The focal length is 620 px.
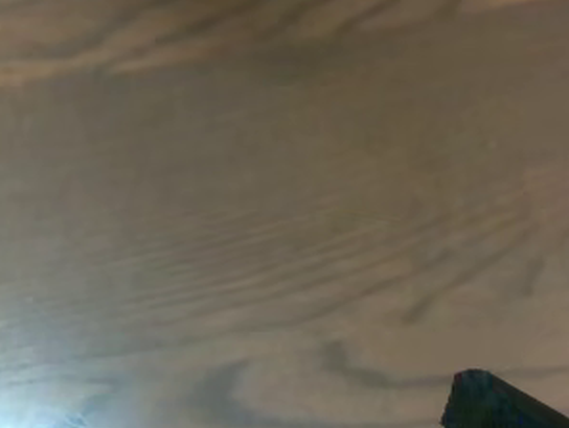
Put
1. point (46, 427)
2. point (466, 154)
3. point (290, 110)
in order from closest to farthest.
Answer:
point (46, 427)
point (290, 110)
point (466, 154)

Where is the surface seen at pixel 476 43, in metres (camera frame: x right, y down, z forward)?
(0.116, -0.107, 0.415)

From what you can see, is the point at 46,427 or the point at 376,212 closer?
the point at 46,427

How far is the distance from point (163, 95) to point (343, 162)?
116 millimetres

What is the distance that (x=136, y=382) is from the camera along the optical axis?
1.156ft

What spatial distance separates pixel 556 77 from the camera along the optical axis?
0.429 meters

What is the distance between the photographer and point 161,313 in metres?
0.357

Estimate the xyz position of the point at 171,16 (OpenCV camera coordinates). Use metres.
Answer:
(-0.067, -0.119, 0.363)

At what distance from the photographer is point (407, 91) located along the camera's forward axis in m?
0.402

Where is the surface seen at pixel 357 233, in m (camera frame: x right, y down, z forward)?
(0.041, 0.011, 0.390)

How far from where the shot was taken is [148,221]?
35.6cm

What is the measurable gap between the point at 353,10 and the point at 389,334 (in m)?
0.197

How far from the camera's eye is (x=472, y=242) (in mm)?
410

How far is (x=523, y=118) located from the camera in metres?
0.422

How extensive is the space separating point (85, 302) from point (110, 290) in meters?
0.016

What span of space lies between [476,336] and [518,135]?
126mm

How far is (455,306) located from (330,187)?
0.340 ft

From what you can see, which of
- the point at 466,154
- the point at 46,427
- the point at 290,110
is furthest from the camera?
the point at 466,154

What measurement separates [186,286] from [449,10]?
23.7 cm

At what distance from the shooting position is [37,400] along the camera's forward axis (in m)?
0.337

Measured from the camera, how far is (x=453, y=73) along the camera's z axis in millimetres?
410

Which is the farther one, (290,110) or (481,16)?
(481,16)

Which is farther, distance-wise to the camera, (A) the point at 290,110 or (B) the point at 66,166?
(A) the point at 290,110
